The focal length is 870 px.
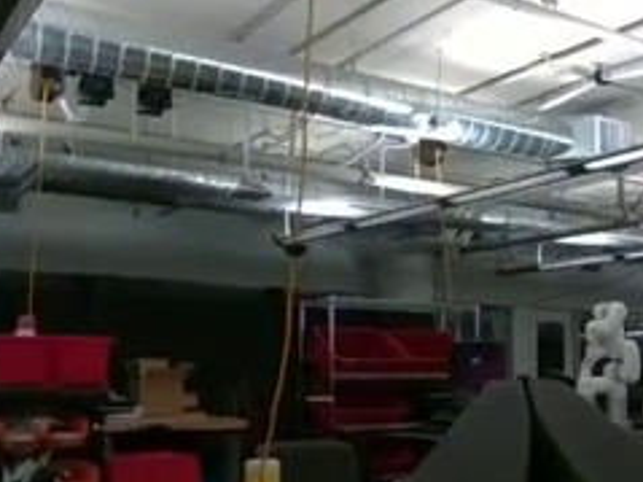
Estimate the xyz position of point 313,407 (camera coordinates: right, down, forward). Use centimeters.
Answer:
(-3.2, 100.1, 524.4)

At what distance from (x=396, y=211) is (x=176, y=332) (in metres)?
1.502

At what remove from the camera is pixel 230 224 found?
5.547m

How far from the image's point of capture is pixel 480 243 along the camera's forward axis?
5.470m

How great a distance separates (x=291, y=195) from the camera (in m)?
5.384

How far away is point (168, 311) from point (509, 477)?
526.9cm

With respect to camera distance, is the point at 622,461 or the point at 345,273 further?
the point at 345,273

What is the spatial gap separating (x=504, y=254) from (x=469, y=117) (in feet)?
3.383

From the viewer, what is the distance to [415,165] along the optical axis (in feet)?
18.088

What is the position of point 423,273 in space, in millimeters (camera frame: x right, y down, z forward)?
(672, 210, 5579)

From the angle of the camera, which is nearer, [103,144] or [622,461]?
[622,461]

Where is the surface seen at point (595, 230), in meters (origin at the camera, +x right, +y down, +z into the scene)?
(1.717, -0.067, 5.278)

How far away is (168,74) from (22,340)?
6.975 ft

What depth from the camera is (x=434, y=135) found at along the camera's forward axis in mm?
4974

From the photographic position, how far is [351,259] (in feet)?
18.431

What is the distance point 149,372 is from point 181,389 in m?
0.202

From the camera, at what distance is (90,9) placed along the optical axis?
13.017ft

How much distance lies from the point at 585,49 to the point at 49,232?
3.201m

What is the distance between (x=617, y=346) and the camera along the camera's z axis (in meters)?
3.811

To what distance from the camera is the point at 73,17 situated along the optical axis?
389.7 cm
